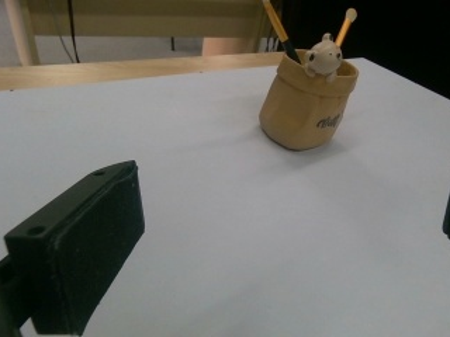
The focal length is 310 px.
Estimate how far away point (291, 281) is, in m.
0.184
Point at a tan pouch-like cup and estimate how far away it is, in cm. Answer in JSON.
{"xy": [301, 111], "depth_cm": 27.2}
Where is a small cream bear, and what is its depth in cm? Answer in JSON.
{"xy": [324, 55], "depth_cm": 23.9}
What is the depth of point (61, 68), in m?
0.370
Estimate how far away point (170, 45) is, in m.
2.393
